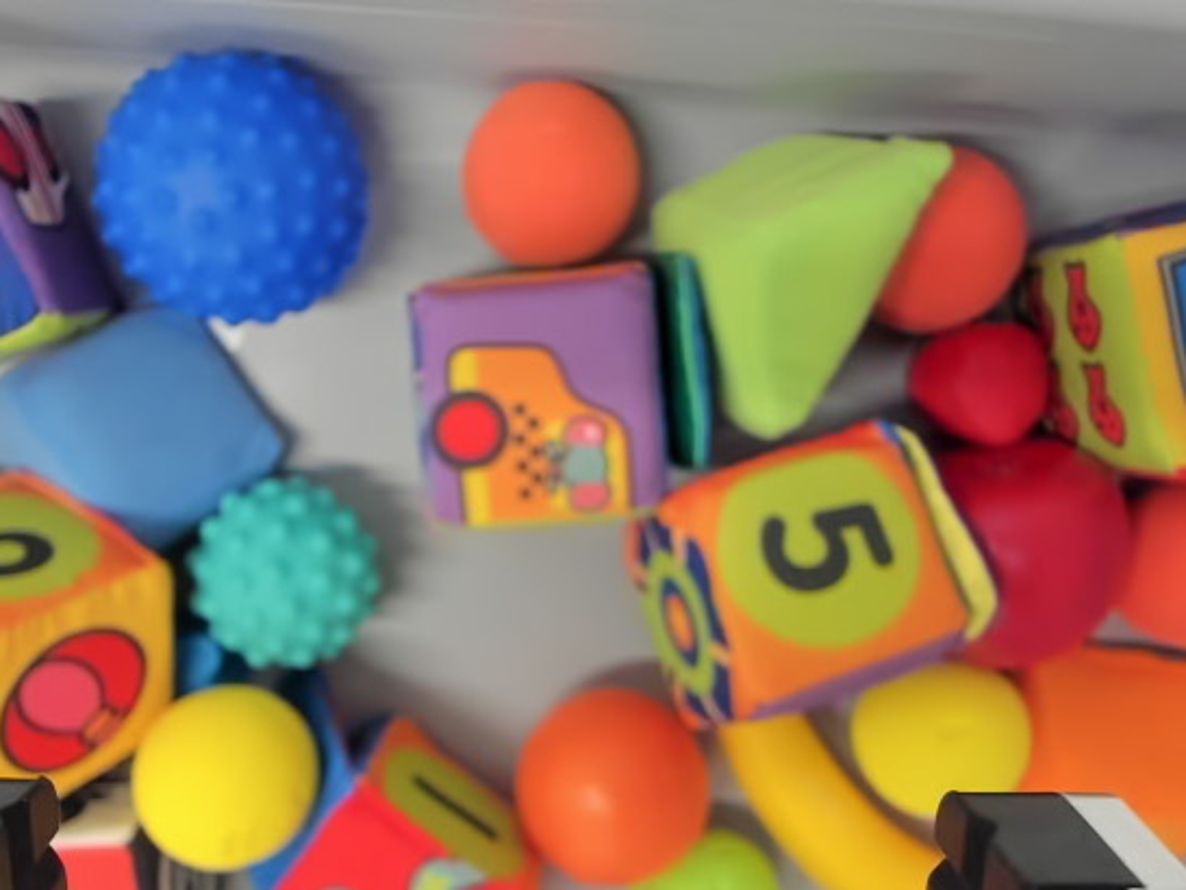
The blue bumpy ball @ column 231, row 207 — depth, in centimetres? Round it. 33
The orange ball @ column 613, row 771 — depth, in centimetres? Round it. 39
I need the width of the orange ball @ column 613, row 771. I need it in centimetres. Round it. 7
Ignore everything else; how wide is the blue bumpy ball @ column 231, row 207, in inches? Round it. 3
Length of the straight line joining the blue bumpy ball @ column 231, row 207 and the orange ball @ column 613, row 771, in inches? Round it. 9
